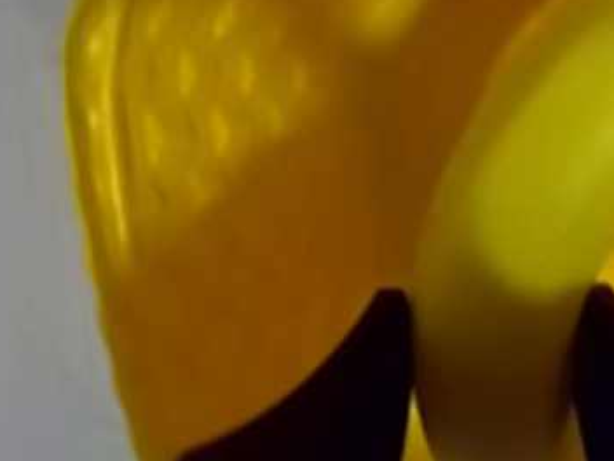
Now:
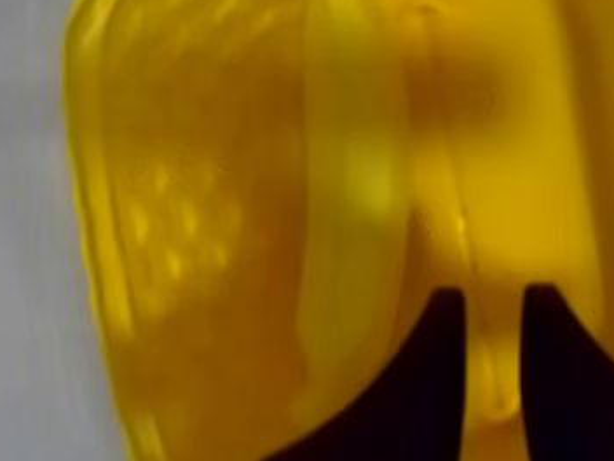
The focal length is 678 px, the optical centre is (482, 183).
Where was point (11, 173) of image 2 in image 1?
[21, 108]
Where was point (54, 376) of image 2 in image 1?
[68, 337]
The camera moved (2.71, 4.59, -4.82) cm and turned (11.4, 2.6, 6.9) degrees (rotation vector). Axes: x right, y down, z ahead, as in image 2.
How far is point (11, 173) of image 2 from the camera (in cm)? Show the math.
Same point in image 1: (21, 108)
Lens distortion: too large to triangulate
Depth ≈ 28.8 cm
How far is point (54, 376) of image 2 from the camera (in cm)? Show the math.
Same point in image 1: (68, 337)
Lens distortion: too large to triangulate
Depth ≈ 28.1 cm
